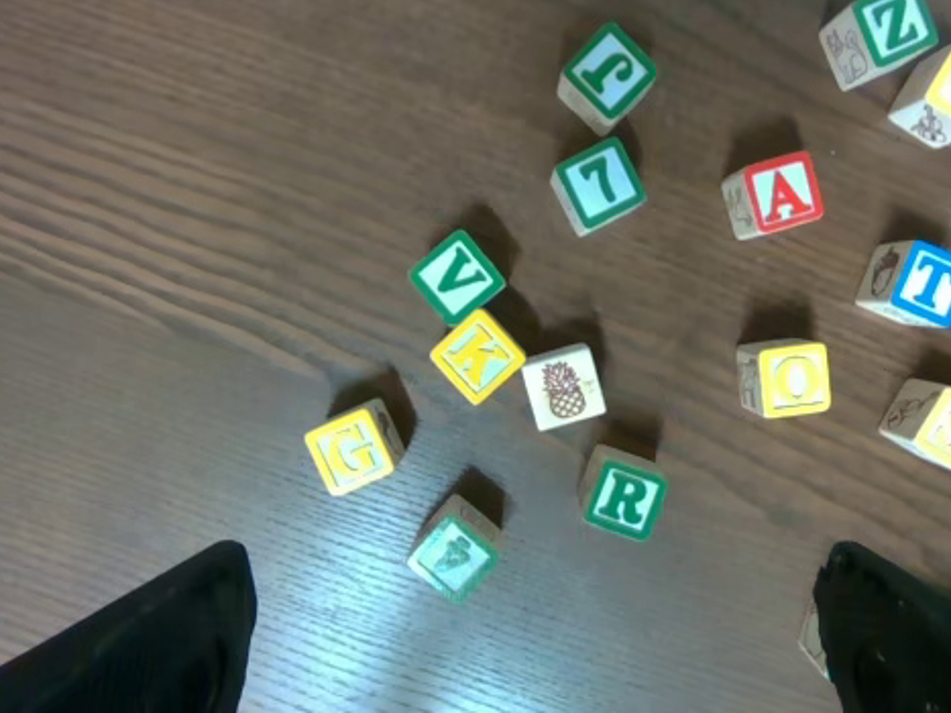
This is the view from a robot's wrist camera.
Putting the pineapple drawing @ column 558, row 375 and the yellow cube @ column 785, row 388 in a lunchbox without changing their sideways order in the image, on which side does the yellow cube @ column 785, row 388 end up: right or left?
right
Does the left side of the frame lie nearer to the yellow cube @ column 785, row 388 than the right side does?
no
